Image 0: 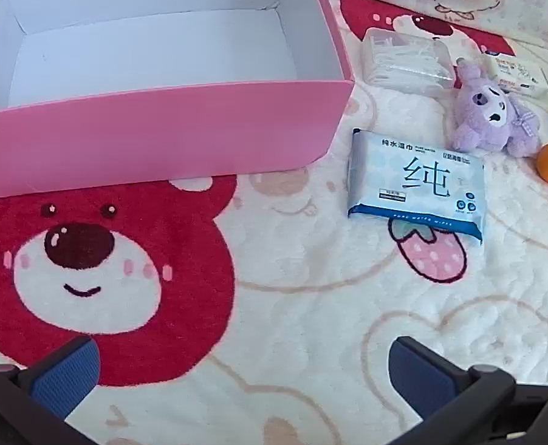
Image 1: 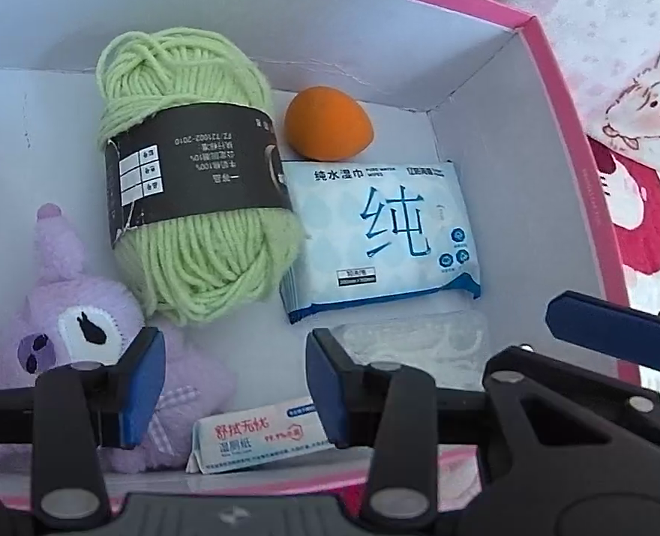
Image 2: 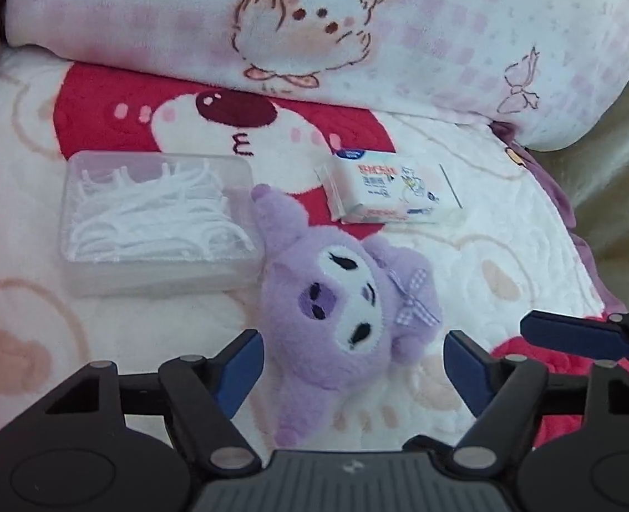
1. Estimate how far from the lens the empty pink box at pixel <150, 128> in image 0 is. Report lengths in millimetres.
287 millimeters
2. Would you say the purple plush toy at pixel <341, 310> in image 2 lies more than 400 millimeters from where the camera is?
nope
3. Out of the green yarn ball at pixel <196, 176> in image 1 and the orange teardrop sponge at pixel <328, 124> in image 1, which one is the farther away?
the orange teardrop sponge
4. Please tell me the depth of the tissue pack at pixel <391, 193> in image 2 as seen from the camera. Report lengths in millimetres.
243 millimeters
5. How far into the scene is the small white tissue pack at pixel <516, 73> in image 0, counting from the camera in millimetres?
444 millimeters
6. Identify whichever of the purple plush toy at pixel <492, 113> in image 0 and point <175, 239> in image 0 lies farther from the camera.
the purple plush toy at pixel <492, 113> in image 0
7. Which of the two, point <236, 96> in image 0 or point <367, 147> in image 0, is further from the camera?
point <367, 147> in image 0
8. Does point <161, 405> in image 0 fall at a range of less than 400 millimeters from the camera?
yep
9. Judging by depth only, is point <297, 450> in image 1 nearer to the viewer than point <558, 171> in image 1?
yep
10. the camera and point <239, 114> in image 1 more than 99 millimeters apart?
yep
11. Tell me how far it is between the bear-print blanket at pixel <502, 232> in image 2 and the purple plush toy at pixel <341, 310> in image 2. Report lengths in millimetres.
188 millimeters
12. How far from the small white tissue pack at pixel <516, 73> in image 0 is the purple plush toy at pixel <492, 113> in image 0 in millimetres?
111 millimeters
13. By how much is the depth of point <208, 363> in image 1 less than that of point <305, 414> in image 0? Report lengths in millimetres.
61 millimeters
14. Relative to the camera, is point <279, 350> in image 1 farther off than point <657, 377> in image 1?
nope
